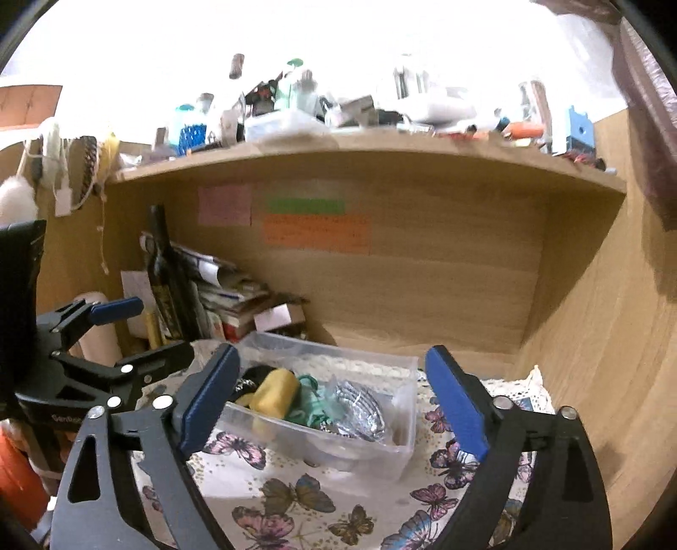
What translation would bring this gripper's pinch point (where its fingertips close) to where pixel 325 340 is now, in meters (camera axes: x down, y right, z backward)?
(0.084, -0.015, -0.384)

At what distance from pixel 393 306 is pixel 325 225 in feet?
0.617

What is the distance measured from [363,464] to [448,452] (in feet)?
0.386

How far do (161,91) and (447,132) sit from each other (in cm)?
83.6

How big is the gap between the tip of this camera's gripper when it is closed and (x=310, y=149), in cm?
17.9

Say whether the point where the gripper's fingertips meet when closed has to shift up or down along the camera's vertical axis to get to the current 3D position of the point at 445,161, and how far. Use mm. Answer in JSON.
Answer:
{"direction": "up", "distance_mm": 151}

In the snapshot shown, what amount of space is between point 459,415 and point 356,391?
7.83 inches

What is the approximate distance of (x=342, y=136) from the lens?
8.05 inches

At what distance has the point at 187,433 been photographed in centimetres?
6.0

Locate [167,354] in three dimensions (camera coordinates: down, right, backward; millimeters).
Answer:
(43, -97, -127)

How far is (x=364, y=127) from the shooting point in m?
0.203

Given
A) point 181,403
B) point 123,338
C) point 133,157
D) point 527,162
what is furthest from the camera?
point 123,338

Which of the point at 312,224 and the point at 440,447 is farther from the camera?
the point at 312,224

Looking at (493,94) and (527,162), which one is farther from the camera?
(493,94)

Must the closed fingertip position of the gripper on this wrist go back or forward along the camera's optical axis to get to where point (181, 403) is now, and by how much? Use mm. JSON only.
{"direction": "back", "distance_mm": 62}

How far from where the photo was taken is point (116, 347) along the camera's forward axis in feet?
1.151

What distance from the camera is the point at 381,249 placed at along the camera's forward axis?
0.437 m

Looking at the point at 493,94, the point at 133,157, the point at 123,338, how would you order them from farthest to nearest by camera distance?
the point at 123,338
the point at 133,157
the point at 493,94

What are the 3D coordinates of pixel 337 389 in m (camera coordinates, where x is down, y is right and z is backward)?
(0.118, 0.005, -0.265)

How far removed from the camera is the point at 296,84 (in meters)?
0.297

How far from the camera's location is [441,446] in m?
0.258

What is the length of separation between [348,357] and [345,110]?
0.312 metres

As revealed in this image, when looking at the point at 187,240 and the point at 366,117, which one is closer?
the point at 366,117

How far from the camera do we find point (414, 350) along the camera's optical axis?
464mm

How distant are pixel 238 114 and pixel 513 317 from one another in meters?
0.545

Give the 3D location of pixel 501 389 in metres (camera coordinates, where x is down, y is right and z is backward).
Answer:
(0.174, 0.270, -0.326)

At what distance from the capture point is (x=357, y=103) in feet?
0.584
